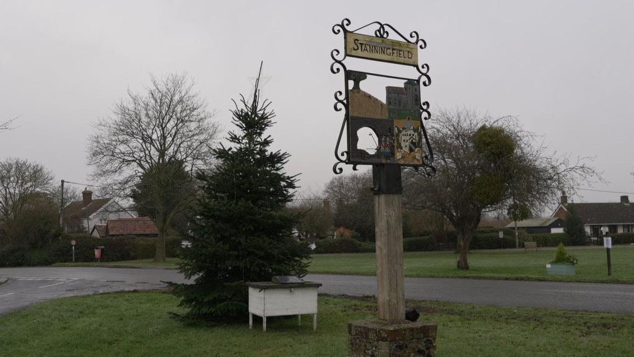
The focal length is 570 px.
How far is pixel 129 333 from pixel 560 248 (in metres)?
18.0

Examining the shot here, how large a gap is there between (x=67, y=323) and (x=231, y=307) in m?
3.64

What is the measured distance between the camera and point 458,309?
500 inches

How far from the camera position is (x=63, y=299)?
16531 mm

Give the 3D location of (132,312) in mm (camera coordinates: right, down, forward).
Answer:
(-4219, 3060, 13023)

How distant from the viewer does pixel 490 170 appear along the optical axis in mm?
24469

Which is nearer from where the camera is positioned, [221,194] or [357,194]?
[221,194]

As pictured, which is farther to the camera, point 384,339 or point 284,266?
point 284,266

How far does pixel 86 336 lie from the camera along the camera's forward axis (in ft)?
33.1

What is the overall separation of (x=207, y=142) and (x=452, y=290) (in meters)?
26.1

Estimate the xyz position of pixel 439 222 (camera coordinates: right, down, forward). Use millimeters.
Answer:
(10946, 3888, 50812)

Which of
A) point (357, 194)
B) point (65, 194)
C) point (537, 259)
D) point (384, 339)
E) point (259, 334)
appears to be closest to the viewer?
point (384, 339)

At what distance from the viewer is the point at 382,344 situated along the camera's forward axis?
19.0 ft

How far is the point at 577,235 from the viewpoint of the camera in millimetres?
61344

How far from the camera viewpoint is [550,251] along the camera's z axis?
150 ft

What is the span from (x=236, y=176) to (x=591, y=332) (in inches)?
274

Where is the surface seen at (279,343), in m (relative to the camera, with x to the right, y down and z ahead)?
(-0.60, 2.63, 9.12)

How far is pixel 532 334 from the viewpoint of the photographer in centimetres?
918

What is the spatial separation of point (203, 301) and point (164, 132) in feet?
99.5

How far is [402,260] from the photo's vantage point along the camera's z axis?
620 cm

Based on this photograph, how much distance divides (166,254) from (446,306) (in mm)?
41248

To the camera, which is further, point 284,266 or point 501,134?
point 501,134

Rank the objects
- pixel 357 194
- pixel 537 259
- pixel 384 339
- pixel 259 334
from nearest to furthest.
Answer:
pixel 384 339 → pixel 259 334 → pixel 537 259 → pixel 357 194
